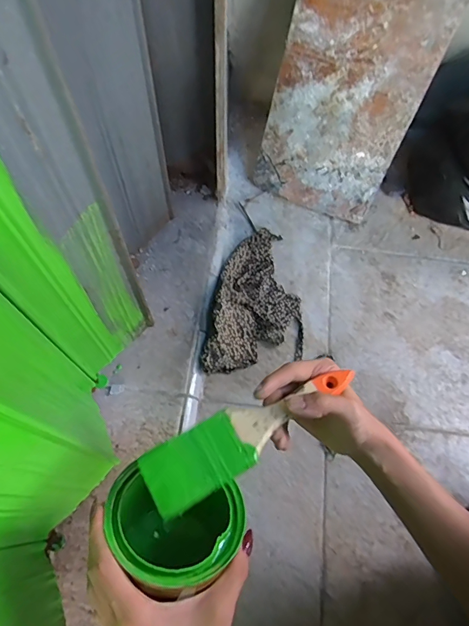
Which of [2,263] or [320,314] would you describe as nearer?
[2,263]

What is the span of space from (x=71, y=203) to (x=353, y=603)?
0.54m

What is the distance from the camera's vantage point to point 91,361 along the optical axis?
0.51m

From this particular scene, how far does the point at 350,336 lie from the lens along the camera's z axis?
0.66m

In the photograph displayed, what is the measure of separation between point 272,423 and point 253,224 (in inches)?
18.56

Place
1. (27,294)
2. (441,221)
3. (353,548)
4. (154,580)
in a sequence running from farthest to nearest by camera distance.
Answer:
(441,221) → (353,548) → (27,294) → (154,580)

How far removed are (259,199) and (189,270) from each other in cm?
20.5

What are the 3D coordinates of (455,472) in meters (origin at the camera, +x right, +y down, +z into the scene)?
(0.305, 0.220, 0.577)

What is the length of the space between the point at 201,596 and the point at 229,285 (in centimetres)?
43.0

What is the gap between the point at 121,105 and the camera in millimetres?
440

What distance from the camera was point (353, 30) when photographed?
57.9 centimetres

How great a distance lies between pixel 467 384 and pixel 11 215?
2.077 ft

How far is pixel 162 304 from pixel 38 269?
11.95 inches

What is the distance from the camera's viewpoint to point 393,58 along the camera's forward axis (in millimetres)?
584

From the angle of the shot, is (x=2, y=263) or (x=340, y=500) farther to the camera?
(x=340, y=500)

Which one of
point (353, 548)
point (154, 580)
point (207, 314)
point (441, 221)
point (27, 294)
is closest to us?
point (154, 580)

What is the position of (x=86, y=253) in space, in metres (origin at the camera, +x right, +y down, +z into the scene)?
(-0.134, -0.054, 0.378)

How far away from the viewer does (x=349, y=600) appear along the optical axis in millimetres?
505

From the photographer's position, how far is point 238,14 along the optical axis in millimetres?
704

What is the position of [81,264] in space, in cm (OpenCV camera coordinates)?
(-14.0, -4.5, 38.1)

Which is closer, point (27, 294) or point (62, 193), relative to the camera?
point (62, 193)

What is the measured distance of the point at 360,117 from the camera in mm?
651

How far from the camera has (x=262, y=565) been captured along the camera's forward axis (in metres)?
0.52
